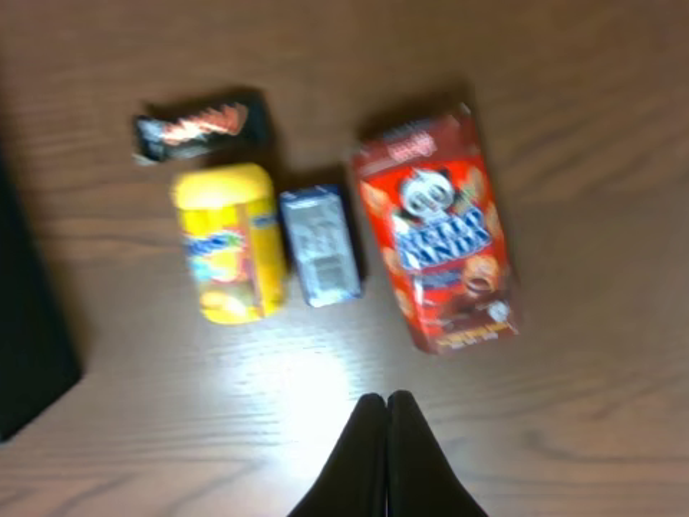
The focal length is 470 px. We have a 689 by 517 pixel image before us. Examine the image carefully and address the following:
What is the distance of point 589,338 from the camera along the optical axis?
13.28 inches

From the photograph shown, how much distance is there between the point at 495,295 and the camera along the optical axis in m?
0.288

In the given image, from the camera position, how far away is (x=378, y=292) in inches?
13.32

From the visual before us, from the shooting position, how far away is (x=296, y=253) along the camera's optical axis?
311 millimetres

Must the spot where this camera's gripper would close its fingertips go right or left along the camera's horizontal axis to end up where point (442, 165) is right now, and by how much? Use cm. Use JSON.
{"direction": "right", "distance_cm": 5.1}

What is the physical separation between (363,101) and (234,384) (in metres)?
0.229

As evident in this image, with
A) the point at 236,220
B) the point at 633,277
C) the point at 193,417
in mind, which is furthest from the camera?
the point at 193,417

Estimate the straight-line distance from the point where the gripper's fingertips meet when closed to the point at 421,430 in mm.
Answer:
19

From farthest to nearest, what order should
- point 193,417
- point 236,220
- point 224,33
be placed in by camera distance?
point 193,417 > point 224,33 > point 236,220

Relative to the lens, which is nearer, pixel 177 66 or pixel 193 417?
pixel 177 66

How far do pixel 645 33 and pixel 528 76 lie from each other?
0.078 meters

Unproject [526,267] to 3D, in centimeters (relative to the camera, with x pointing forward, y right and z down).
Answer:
(32.6, 13.1, 0.7)

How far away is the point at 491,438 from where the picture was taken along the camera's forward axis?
1.192 ft

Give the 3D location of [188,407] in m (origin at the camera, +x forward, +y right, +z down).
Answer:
(0.371, -0.120, 0.115)

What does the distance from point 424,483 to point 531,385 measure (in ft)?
1.066

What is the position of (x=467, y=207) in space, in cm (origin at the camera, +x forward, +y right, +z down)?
(27.3, 7.3, -3.0)

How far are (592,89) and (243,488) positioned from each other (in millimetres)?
399

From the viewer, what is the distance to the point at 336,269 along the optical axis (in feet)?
1.020

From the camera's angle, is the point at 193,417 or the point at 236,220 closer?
the point at 236,220

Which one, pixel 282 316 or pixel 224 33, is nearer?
pixel 224 33

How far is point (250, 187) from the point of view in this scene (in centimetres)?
28.0

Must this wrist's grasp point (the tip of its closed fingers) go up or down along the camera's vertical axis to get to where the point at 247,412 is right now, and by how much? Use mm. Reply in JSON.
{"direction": "down", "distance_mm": 86}

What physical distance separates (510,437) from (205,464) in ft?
0.805

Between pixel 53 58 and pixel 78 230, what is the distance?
4.47 inches

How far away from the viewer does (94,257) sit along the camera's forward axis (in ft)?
1.134

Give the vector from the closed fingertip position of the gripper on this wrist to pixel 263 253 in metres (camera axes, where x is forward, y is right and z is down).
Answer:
(0.192, -0.055, -0.038)

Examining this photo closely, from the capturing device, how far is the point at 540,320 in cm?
33.6
